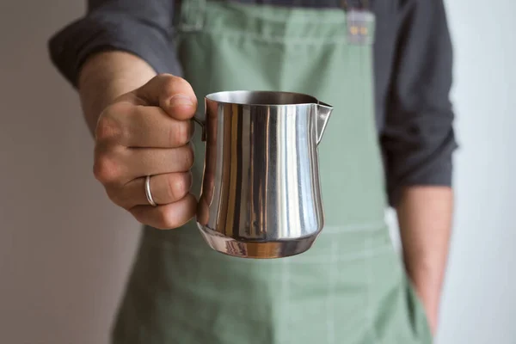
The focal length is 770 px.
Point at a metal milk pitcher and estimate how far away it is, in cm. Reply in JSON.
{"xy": [261, 172], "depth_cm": 50.4}
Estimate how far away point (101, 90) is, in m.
0.622
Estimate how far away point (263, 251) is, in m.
0.512
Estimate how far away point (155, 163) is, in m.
0.537
